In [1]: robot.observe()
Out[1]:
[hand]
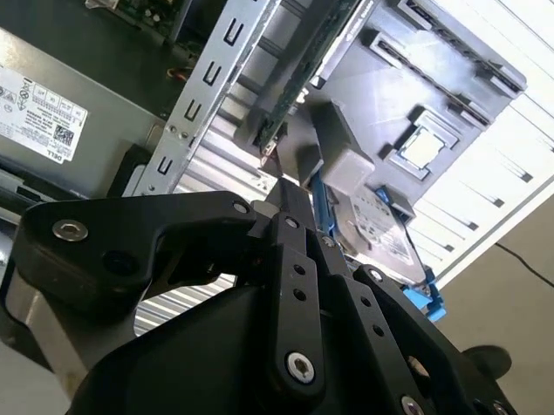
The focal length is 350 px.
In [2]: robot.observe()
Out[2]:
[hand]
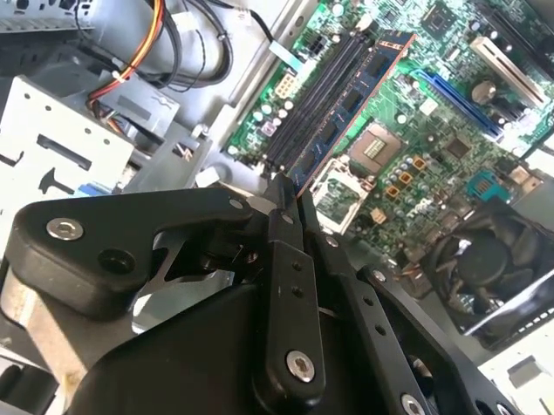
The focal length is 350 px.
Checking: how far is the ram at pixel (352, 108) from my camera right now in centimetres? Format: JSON {"answer_cm": 14.3}
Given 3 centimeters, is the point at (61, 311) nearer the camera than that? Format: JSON {"answer": false}
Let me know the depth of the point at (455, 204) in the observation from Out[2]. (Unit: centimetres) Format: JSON {"answer_cm": 36.1}
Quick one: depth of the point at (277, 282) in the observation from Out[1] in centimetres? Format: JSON {"answer_cm": 8.3}
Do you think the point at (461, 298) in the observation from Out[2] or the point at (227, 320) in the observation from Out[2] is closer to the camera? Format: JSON {"answer": "point at (227, 320) in the observation from Out[2]"}
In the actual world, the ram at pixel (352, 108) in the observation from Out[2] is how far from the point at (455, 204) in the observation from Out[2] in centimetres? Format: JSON {"answer_cm": 27.1}
